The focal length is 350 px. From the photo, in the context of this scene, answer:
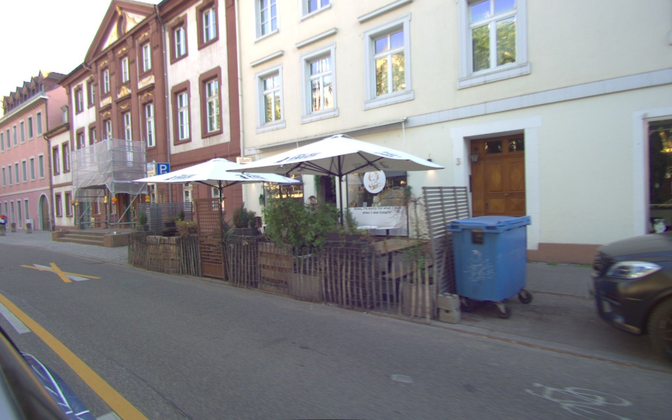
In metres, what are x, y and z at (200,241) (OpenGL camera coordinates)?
(-3.07, -0.74, -8.20)

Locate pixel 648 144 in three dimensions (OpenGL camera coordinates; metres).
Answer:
(6.02, 1.20, -6.62)

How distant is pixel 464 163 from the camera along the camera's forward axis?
8.72 metres

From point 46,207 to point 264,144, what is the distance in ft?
94.3

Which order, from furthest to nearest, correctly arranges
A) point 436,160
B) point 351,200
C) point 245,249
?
point 351,200 > point 436,160 > point 245,249

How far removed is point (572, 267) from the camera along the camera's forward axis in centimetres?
724

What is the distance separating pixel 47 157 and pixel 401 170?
33382 mm

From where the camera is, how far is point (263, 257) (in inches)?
268

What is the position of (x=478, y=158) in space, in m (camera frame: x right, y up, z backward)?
(3.77, 1.25, -8.90)

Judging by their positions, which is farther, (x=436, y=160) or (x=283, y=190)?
(x=283, y=190)

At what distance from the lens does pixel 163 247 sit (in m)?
9.27

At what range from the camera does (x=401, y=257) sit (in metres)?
4.97

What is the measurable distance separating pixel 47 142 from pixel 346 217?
33.6 metres

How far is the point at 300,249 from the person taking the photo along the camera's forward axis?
283 inches

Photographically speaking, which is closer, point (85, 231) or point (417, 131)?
point (417, 131)

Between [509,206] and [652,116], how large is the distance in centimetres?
317

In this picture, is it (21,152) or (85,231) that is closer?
(85,231)

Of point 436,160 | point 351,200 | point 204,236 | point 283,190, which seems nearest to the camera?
point 204,236

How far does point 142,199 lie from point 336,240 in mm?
16773

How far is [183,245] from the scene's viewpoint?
8605mm

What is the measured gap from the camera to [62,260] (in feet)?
42.2

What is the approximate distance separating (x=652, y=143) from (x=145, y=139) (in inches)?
786

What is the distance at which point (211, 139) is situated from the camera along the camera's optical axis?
15.3m
